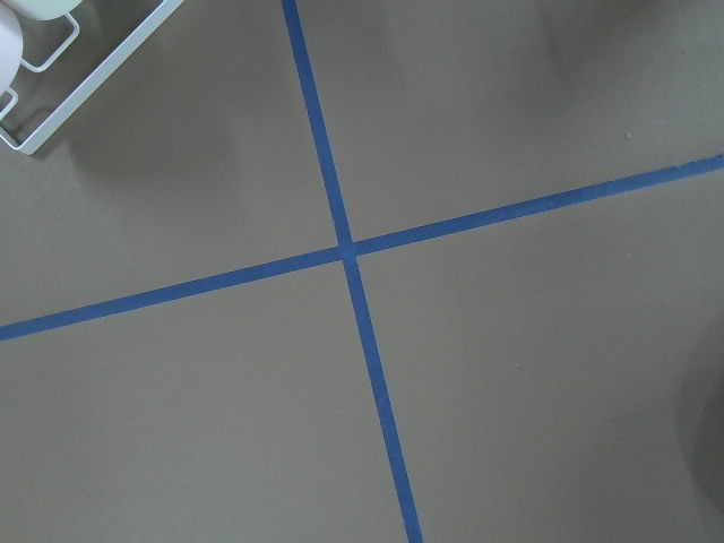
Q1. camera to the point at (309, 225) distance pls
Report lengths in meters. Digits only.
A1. 0.375

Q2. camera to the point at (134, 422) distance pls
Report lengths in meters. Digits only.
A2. 0.375

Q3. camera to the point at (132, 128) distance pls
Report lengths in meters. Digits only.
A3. 0.380

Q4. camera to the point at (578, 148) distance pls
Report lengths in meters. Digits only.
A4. 0.371

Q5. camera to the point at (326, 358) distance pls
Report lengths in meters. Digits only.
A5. 0.373

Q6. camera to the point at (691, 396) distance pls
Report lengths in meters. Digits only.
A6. 0.365

